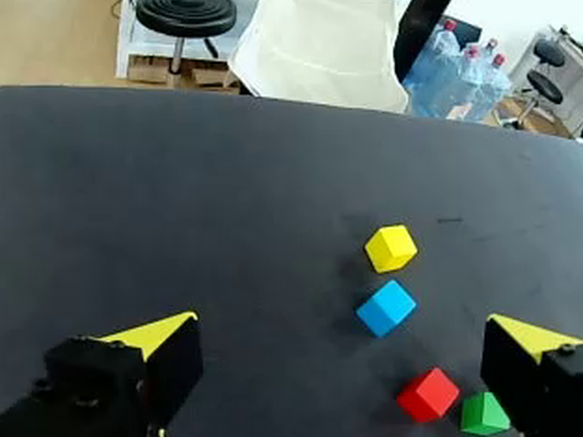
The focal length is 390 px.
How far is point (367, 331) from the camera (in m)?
0.304
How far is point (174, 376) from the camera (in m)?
0.084
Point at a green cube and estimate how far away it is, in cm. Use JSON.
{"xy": [485, 419], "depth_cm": 25.1}
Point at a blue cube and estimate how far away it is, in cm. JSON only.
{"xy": [390, 304], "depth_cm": 29.6}
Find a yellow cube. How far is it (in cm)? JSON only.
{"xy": [390, 248], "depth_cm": 33.6}
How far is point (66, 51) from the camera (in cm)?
142.0
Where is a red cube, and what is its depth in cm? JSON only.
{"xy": [431, 393], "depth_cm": 25.2}
